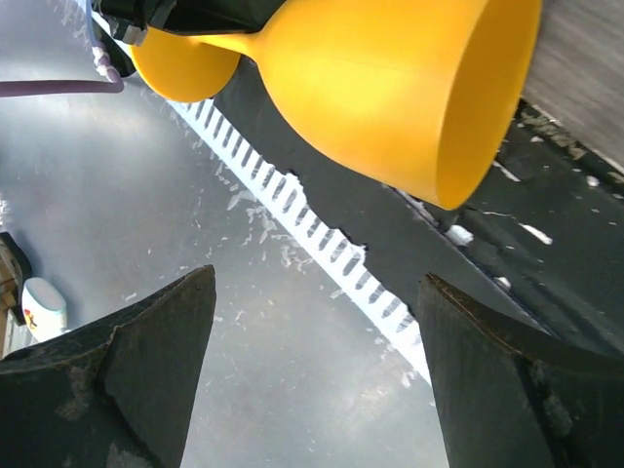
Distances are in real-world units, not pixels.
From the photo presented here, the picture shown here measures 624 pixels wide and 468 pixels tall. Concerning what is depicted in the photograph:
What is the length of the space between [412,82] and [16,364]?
11.5 centimetres

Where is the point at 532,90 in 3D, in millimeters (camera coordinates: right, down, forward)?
(92, -60, 173)

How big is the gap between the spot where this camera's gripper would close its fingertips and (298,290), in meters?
0.119

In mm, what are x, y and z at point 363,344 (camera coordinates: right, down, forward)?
(30, 64, 245)

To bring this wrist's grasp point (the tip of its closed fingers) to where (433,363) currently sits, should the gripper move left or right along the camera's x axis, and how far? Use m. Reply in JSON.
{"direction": "right", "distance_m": 0.038}

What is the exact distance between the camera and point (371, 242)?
229 mm

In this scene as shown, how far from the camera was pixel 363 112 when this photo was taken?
0.453ft

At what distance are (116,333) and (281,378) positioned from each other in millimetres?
217

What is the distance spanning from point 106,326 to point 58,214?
1.408 feet

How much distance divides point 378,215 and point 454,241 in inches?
1.65

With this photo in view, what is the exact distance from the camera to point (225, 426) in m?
0.339

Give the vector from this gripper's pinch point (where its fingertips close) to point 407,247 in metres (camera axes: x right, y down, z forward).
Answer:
(0.049, -0.011, 0.067)

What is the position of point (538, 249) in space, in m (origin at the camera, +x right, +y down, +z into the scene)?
(0.099, 0.007, 0.181)

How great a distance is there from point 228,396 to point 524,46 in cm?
30.0

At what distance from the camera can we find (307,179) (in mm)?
248

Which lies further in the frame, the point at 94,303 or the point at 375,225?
the point at 94,303

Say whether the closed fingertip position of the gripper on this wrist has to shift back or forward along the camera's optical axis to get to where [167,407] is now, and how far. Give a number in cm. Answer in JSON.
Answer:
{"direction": "back", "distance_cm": 4.2}

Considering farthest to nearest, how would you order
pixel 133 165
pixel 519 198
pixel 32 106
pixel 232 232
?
pixel 32 106 > pixel 133 165 > pixel 232 232 > pixel 519 198

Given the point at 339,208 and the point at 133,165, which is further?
the point at 133,165

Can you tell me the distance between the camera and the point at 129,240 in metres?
0.379

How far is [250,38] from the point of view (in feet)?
0.635

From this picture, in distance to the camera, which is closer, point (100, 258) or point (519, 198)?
point (519, 198)

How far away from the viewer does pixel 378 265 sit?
0.751 feet

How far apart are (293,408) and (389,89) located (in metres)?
0.231

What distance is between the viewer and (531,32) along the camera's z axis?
16.1cm

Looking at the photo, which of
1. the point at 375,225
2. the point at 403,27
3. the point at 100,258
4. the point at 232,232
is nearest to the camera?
the point at 403,27

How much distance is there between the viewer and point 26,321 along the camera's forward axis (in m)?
0.487
